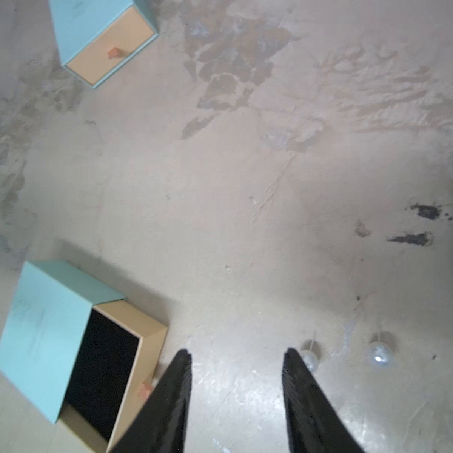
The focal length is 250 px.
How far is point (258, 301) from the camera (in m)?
0.188
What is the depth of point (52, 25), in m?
0.332
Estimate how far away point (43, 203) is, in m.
0.290
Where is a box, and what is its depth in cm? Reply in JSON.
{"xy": [80, 346], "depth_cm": 20.2}
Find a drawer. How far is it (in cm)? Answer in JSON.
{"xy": [125, 35], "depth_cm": 24.6}
